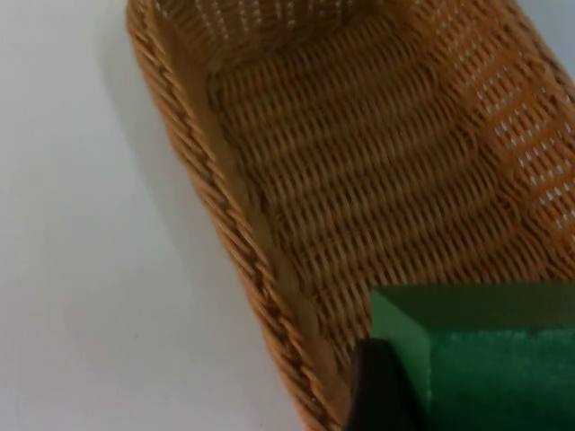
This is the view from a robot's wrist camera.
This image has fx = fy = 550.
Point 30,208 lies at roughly 12 inches from the camera.
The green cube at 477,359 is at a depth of 4 inches.
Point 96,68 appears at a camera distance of 13 inches.
